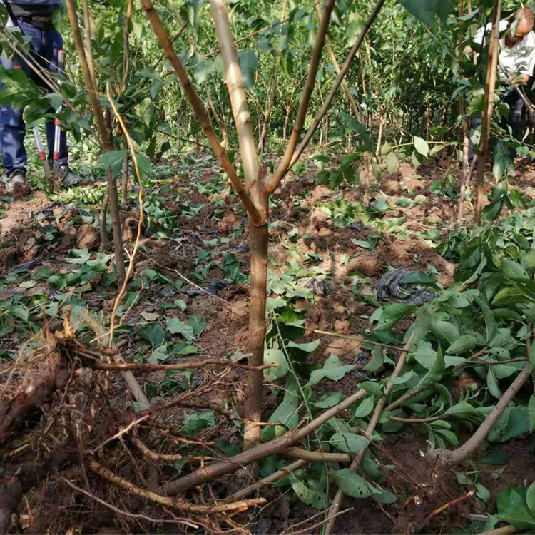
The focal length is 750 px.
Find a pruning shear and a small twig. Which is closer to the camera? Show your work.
Pruning shear: pixel (57, 130), depth ~ 454.3 cm
Small twig: pixel (174, 366), depth ~ 176.8 cm
Compare the depths: 176.8 < 454.3
Answer: small twig
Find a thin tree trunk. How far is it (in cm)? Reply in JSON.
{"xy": [256, 328], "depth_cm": 195.7}
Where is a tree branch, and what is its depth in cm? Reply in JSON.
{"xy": [257, 450], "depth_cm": 187.9}
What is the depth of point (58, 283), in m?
3.011
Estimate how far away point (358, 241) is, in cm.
350.9
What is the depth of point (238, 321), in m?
2.715
